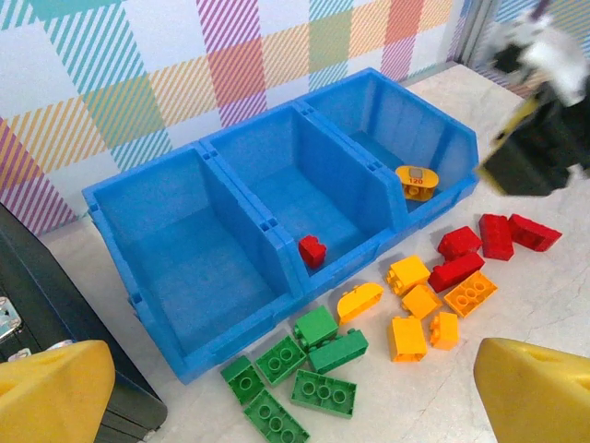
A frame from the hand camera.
Would someone who claims the blue tray near (204, 225) lies right of the image centre be mistaken?
A: yes
B: no
Answer: A
If the camera swivels sideways, in which direction, left or right, is the blue tray near (204, 225) lost before it is ever centred?
A: right
B: left
Answer: A
